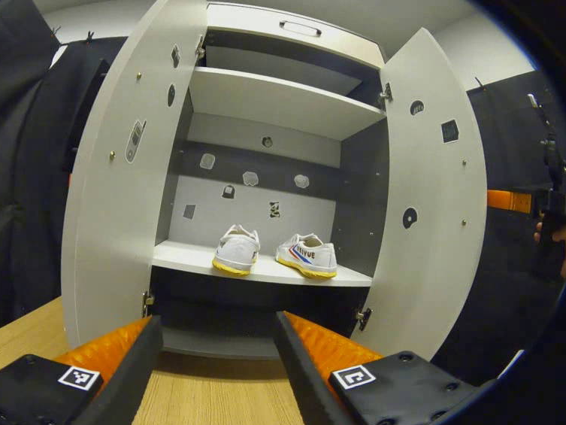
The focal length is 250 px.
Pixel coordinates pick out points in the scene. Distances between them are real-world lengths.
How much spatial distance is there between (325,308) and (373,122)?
0.631 m

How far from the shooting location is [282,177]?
756 millimetres

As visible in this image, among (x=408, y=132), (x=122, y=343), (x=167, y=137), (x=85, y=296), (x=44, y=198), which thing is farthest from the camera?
(x=44, y=198)

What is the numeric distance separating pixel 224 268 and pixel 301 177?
0.472 m

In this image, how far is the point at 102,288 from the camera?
0.188 meters

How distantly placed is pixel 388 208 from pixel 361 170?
0.193 m

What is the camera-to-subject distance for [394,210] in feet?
1.653

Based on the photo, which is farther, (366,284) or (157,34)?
(366,284)

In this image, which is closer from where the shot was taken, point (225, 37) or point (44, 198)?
point (225, 37)

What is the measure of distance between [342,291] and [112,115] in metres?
0.678

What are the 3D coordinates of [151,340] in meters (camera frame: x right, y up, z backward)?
(-0.071, -0.088, -0.108)

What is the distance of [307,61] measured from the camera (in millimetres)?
577

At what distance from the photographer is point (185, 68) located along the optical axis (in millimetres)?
345

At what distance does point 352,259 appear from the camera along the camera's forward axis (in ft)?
2.115

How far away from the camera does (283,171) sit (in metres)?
0.757

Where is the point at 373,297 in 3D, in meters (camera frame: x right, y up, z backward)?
(0.220, -0.214, -0.496)

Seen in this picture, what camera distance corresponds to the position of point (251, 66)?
0.622m

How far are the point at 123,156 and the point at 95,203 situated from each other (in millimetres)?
71

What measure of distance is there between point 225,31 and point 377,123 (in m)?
0.498

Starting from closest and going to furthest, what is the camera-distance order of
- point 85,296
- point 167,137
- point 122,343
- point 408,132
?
point 122,343
point 85,296
point 167,137
point 408,132

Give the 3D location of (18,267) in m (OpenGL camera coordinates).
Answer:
(-0.973, -0.262, -0.465)

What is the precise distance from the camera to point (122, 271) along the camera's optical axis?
24.7cm

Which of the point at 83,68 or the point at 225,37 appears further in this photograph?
the point at 83,68
